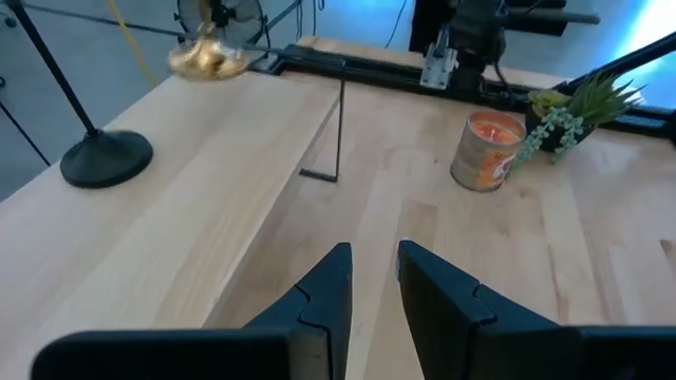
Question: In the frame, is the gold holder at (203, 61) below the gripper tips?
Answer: no

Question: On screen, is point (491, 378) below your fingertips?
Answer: yes

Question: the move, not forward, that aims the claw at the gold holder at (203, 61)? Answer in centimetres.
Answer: left 13.3 and up 6.3

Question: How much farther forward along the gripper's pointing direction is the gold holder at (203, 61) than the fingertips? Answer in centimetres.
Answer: 22.6

